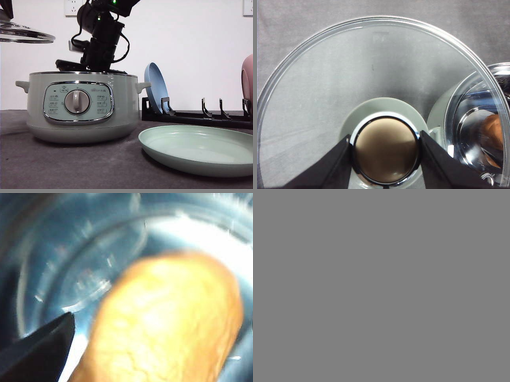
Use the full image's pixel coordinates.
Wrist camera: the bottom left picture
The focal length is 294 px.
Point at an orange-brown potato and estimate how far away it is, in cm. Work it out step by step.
Location: (165, 336)
Edges: (96, 315), (221, 369)
Size in the image = √((221 - 96)² + (369 - 315)²) = 136 px
Physical size ≈ 4.2 cm
Depth = focal length × physical size / size in the image = 294 × 4.2 / 136 = 9.1 cm
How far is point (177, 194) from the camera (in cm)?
15.2
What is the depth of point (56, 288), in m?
0.163
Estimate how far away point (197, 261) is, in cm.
9.7
